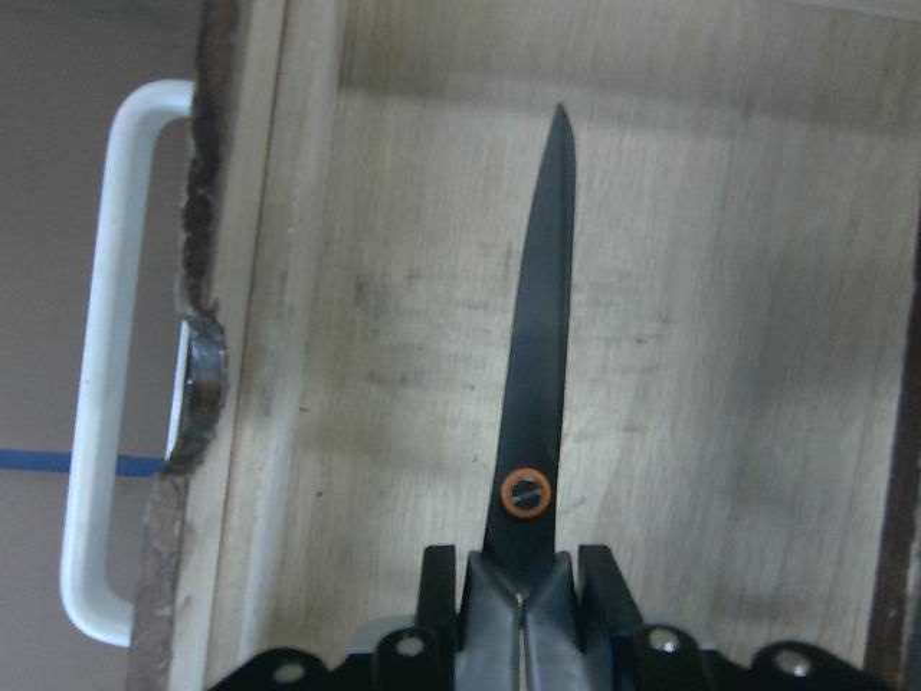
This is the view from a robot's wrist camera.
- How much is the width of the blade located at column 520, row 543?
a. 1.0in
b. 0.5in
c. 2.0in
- b
